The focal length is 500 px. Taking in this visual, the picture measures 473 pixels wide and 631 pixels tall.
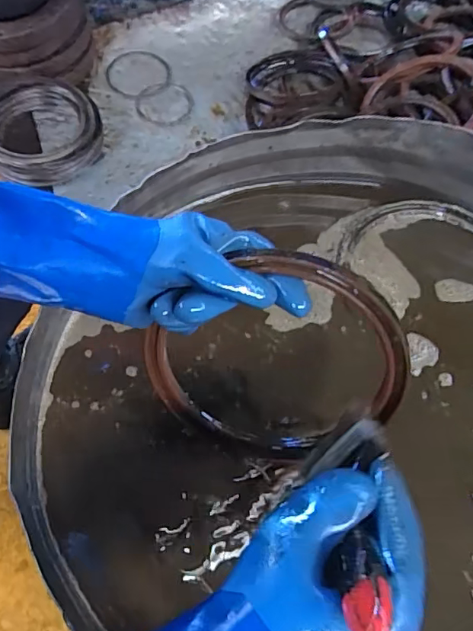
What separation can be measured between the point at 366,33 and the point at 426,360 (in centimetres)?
87.4

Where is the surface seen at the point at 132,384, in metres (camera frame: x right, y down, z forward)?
(-0.107, 0.068, 0.474)

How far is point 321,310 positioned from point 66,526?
12.73 inches

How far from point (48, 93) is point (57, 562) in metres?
0.825

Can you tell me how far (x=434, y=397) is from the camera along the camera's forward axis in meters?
0.524

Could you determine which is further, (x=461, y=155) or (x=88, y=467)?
(x=461, y=155)

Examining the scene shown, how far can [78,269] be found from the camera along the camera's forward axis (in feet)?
1.080

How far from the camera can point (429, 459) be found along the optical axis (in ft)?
1.624

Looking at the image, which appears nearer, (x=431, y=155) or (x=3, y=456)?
(x=431, y=155)

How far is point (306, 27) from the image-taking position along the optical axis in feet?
3.789

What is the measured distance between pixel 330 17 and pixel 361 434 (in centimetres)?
103.8

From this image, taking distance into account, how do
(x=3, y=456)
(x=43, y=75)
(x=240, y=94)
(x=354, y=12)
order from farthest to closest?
(x=354, y=12) → (x=240, y=94) → (x=43, y=75) → (x=3, y=456)

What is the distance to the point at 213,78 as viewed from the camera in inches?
40.82

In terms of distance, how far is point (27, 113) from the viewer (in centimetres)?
90.9

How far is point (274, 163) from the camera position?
56.9cm

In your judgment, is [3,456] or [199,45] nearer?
[3,456]

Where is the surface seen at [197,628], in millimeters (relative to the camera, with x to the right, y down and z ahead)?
(-23, 165, 256)

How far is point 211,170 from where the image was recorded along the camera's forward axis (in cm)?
53.5

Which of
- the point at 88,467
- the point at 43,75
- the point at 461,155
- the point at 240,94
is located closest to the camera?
the point at 88,467

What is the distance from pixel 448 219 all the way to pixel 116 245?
0.411 metres

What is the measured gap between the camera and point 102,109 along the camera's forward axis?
0.971 metres

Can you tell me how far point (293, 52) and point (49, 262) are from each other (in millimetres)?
898

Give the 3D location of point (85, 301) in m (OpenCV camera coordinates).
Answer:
(-0.111, -0.009, 0.344)
